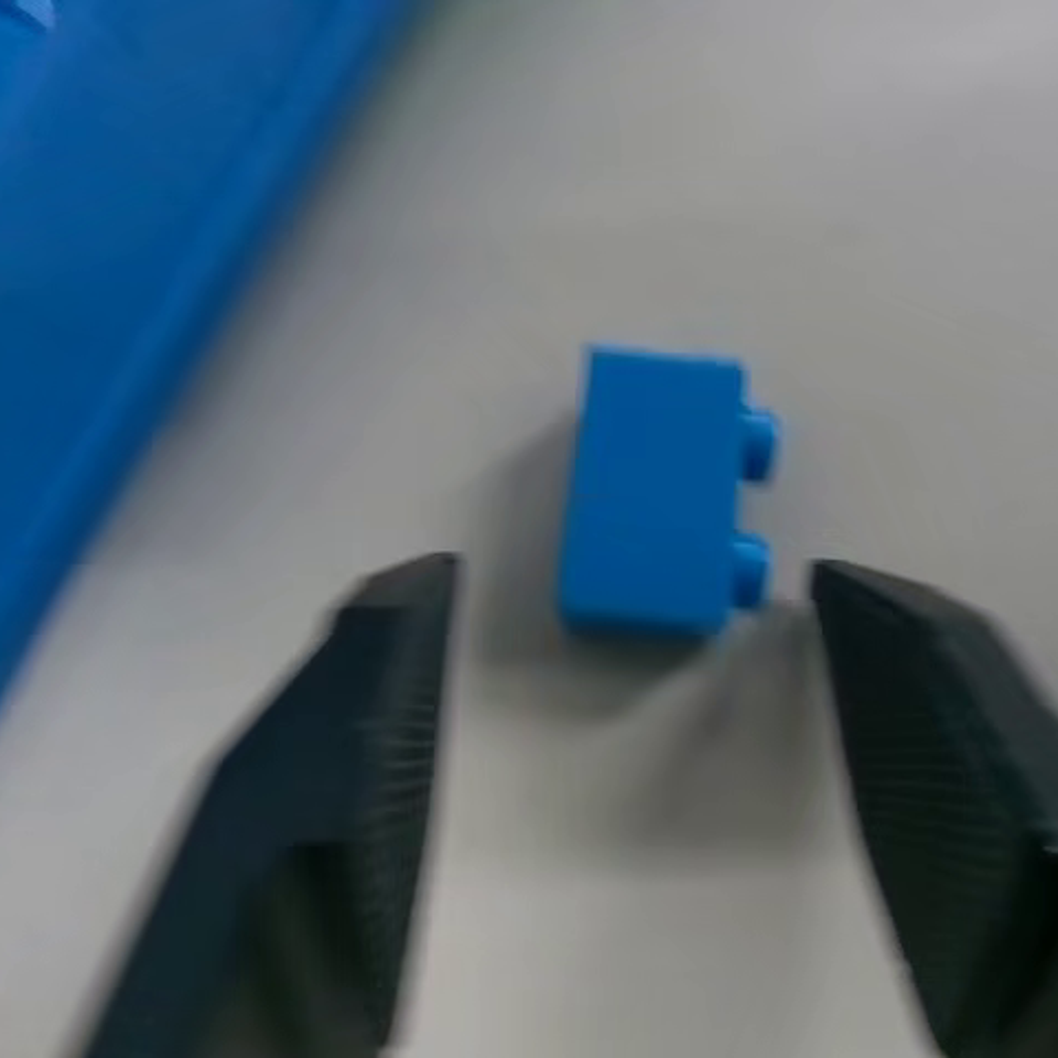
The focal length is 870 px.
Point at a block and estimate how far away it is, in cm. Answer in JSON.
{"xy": [655, 497], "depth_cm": 9.8}
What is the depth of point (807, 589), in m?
0.105
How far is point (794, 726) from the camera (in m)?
0.103
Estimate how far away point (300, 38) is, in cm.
10.4
